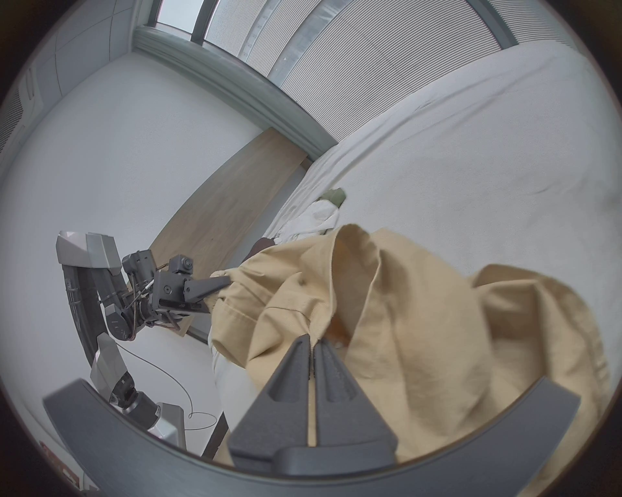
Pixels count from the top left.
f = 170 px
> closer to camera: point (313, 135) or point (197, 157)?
The nearer one is point (197, 157).
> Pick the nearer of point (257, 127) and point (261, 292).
Point (261, 292) is closest.
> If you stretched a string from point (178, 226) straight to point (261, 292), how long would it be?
My estimate is 870 mm.
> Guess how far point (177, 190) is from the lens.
Depth: 787 mm.
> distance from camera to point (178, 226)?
That's 739 mm.
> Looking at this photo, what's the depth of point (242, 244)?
Roughly 926 mm.
